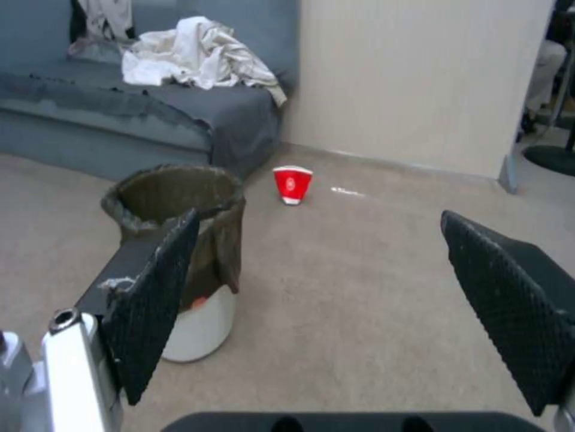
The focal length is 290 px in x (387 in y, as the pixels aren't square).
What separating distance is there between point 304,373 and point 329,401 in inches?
2.50

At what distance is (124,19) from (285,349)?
5.350ft

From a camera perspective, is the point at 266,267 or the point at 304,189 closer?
the point at 266,267

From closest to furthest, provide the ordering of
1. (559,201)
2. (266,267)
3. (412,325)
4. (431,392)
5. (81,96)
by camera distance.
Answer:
(431,392) < (412,325) < (266,267) < (81,96) < (559,201)

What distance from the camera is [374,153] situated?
61.46 inches

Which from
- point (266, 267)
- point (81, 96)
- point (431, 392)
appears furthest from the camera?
point (81, 96)

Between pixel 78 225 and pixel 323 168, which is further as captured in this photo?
pixel 323 168

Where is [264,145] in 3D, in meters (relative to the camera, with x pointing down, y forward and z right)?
(-0.256, 1.323, -0.106)

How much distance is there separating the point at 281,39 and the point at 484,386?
4.243 feet

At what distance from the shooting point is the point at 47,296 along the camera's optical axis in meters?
0.699

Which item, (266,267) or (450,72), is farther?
(450,72)

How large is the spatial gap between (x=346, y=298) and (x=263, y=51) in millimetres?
1043

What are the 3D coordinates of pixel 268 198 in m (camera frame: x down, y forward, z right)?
(-0.068, 1.162, -0.076)

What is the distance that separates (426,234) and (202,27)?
3.584 feet

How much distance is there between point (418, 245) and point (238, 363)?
663mm

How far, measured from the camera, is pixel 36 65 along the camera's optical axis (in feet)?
4.341

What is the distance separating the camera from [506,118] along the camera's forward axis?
4.385ft

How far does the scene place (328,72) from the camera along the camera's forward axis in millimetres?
1505

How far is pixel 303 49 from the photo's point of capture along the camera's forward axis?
1505 mm

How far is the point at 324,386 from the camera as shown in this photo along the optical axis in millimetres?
555

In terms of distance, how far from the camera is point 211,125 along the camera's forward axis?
939 millimetres

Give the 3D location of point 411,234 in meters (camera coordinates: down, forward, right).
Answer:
(0.035, 1.009, 0.424)

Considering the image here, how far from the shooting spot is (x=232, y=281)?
1.786 ft
